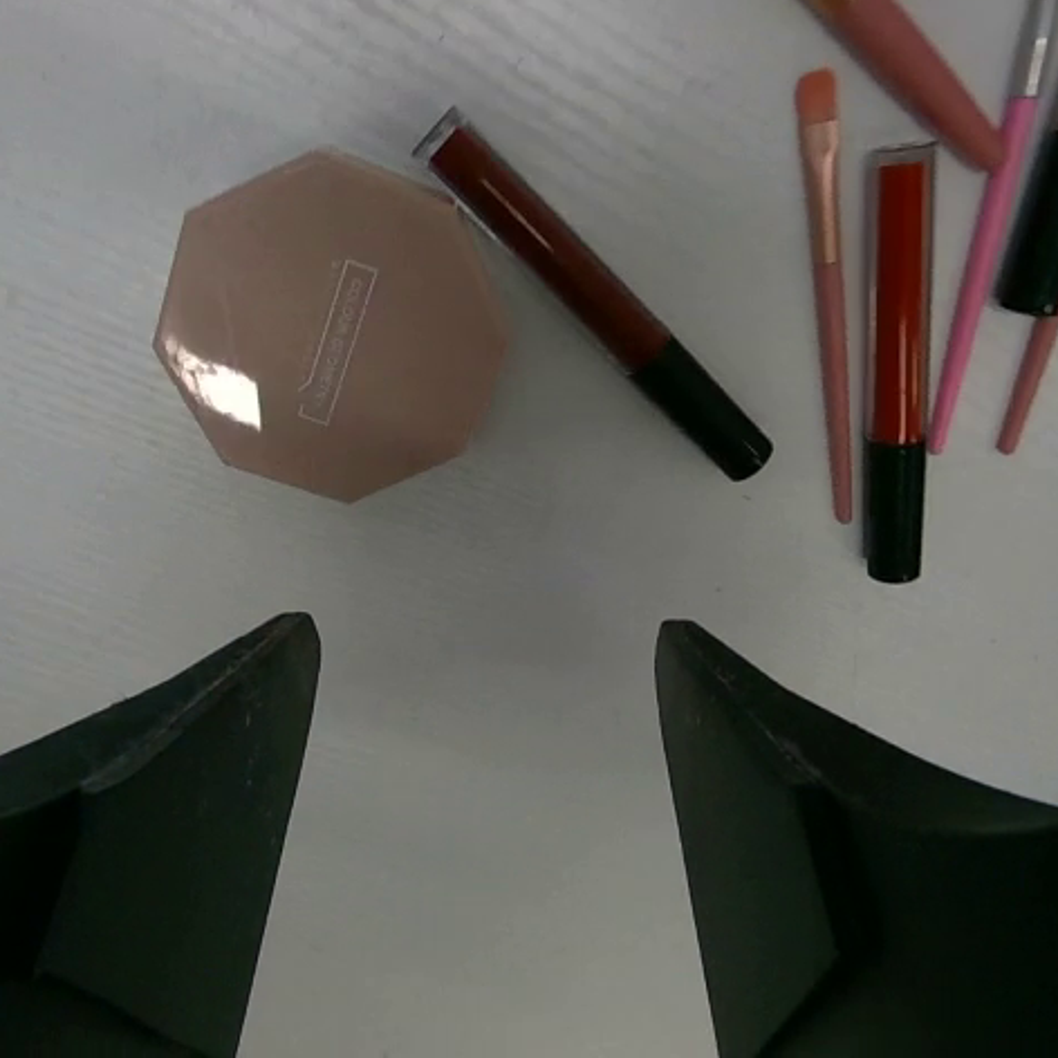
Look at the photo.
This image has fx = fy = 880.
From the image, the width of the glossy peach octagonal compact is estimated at 6.2 cm.
